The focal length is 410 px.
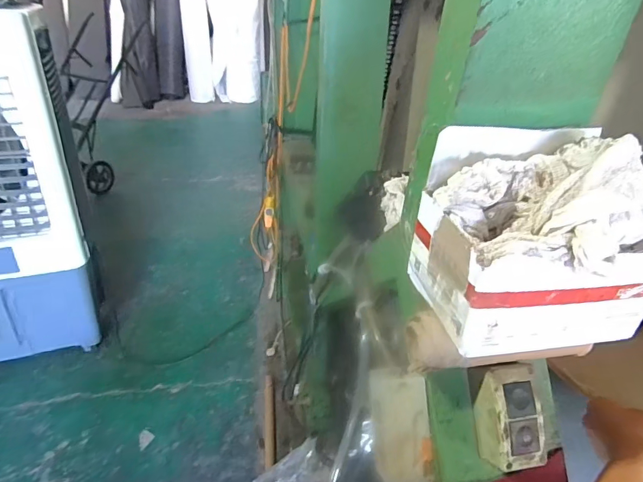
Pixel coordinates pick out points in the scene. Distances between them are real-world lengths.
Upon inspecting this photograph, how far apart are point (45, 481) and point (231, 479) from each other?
67.3 cm

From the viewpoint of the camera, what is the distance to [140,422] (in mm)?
1790

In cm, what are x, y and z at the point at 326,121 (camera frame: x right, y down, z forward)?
(1.1, -22.9, 78.7)

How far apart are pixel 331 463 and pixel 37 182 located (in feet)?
4.67

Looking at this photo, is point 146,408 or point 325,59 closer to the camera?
point 325,59

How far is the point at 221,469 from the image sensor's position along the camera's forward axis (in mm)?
1667

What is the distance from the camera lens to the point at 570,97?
1.001 feet

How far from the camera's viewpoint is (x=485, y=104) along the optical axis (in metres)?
0.30

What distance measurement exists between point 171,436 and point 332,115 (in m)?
1.58

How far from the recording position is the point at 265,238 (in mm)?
2124

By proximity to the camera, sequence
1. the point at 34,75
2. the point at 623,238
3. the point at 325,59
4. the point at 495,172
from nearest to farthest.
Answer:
1. the point at 623,238
2. the point at 495,172
3. the point at 325,59
4. the point at 34,75

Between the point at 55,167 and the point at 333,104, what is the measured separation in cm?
126.2

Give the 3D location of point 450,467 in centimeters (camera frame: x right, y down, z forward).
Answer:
(10.7, 18.8, 34.0)

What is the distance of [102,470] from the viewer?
64.68 inches

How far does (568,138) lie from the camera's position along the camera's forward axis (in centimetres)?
31.6

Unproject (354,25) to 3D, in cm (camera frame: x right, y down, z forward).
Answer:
(5.9, -38.3, 73.2)

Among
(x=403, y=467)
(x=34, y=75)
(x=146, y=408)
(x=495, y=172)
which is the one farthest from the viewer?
(x=146, y=408)

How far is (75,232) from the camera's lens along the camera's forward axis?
1696mm

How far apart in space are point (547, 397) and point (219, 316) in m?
2.04

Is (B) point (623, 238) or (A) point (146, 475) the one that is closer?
(B) point (623, 238)

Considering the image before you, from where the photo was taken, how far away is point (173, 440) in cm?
174.1

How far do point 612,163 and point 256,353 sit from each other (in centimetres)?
218.2

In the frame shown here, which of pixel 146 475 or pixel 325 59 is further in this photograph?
pixel 146 475
